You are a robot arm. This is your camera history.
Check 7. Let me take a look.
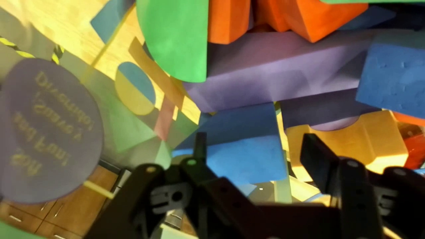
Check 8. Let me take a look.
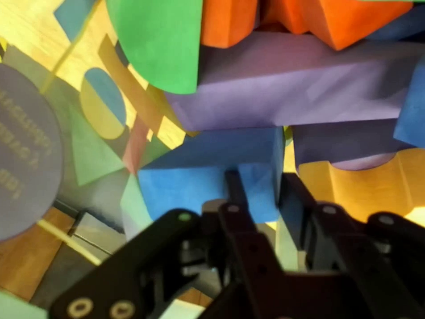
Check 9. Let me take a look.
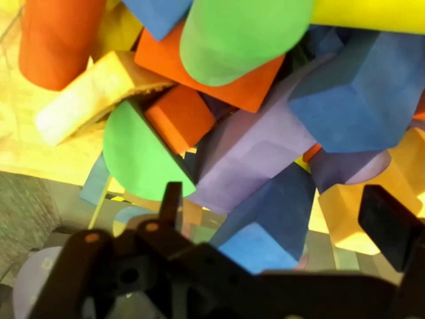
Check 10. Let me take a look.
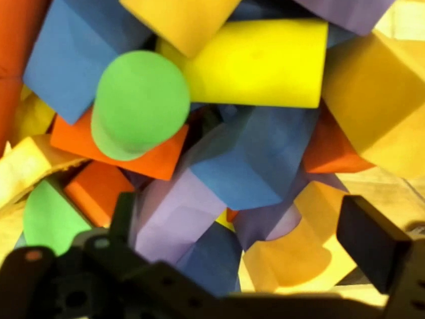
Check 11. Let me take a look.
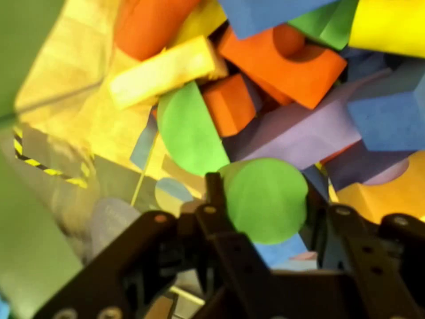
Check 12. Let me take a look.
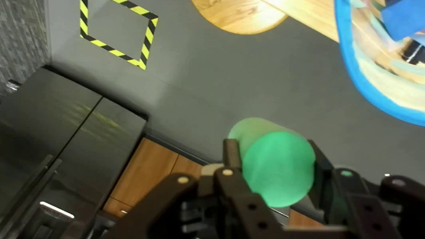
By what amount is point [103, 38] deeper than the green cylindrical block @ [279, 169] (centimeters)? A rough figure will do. 178
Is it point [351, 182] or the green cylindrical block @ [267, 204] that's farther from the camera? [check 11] point [351, 182]
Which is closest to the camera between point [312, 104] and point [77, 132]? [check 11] point [312, 104]
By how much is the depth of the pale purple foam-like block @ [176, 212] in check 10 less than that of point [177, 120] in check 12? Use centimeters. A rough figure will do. 204
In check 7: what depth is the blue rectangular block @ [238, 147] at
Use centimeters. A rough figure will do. 16
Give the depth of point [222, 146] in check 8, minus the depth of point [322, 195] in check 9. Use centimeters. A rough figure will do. -4
